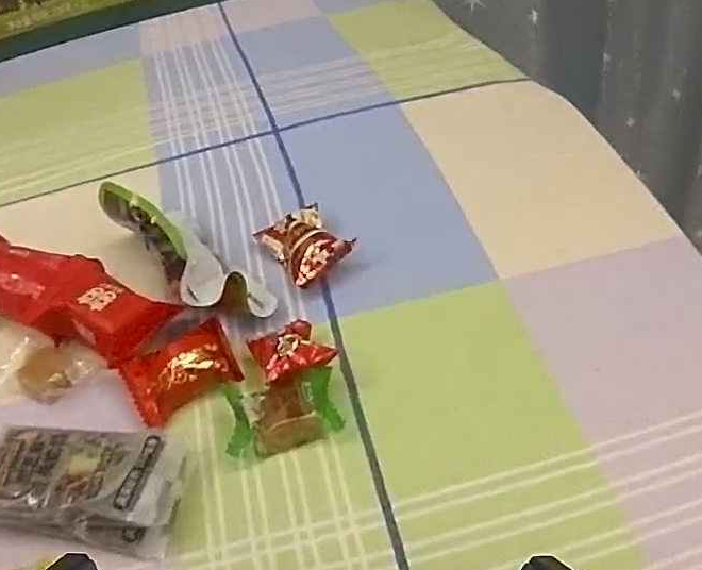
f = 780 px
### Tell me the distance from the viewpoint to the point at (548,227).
The point at (548,227) sits about 14.9 inches away.

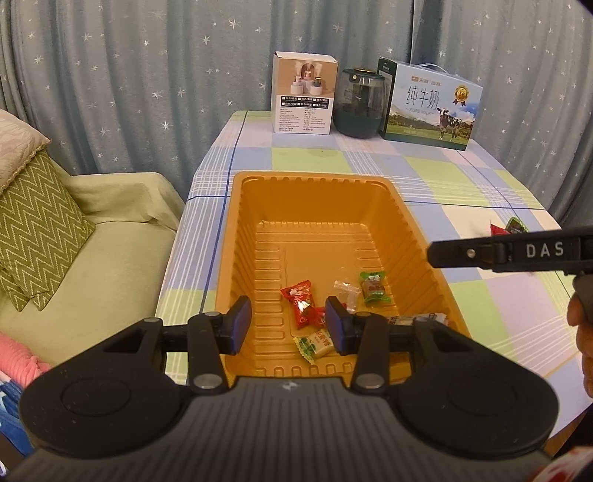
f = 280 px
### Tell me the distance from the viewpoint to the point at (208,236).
The point at (208,236) sits about 14.0 inches away.

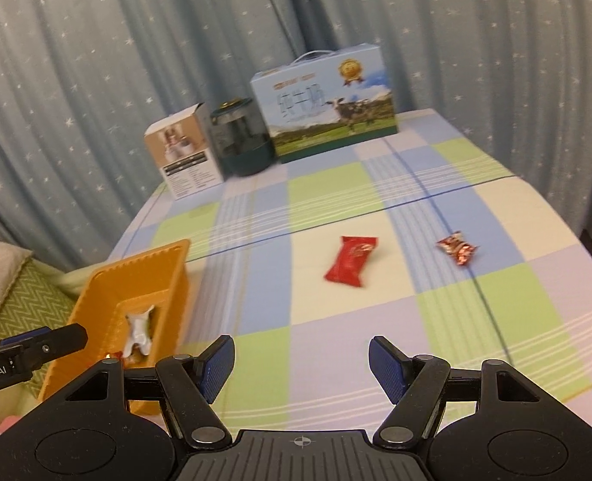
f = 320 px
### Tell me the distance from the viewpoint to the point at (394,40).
The point at (394,40) sits about 27.6 inches away.

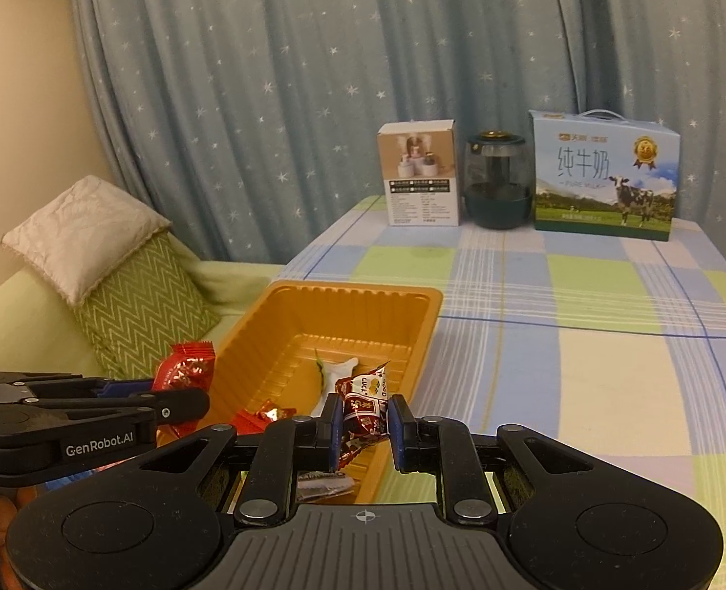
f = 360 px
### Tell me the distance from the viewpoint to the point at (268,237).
The point at (268,237) sits about 47.0 inches away.

